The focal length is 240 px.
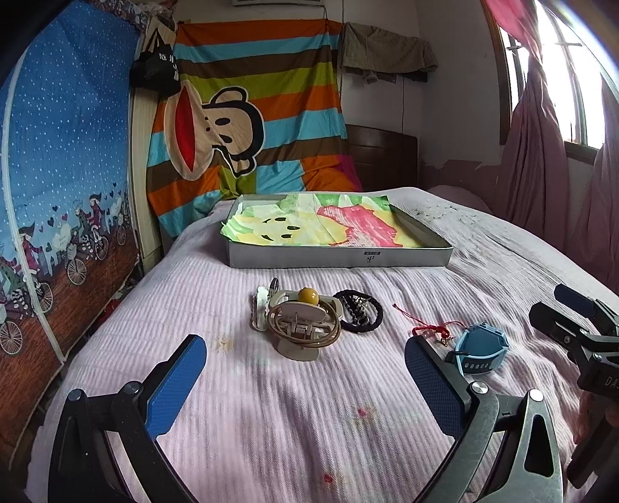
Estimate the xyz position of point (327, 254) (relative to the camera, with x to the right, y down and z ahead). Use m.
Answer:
(0.027, -0.019, 0.288)

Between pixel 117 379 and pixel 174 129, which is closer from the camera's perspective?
pixel 117 379

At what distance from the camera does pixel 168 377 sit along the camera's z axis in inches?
2.80

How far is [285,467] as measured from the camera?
0.331ft

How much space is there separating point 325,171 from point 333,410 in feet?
4.523

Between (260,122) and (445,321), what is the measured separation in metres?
1.562

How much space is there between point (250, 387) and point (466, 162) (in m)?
1.656

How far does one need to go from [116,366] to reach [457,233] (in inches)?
22.51

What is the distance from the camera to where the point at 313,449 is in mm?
110

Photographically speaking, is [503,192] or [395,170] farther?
[395,170]

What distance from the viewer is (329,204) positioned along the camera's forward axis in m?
0.500

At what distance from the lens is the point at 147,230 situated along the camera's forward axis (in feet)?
3.831

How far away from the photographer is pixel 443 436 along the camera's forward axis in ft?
0.348

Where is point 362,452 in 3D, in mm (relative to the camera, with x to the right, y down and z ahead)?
(33, 107, 107)

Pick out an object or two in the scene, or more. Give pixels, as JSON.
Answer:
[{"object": "black beaded hair tie", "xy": [360, 312]}]

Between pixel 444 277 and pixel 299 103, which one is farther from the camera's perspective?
pixel 299 103

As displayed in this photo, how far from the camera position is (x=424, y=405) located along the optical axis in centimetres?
13.0

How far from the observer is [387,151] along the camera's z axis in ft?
5.260
